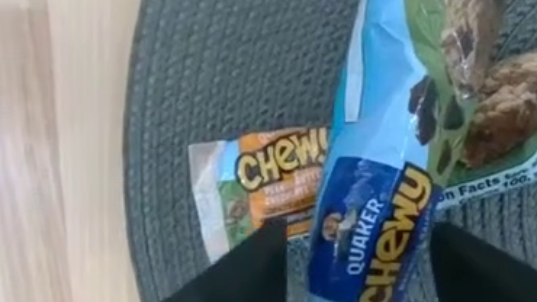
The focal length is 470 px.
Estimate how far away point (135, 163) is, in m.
0.151
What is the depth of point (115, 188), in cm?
15.6
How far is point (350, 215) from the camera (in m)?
0.093
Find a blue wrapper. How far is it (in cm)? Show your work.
Position in the image: (420, 48)
Opposite edges: (334, 120), (459, 154)
Size in pixels = √((459 − 334)² + (154 − 120)²) = 130 px
True size ≈ 2.7 cm
Distance from the camera = focal length × true size / size in pixels = 470 × 2.7 / 130 = 9.8 cm
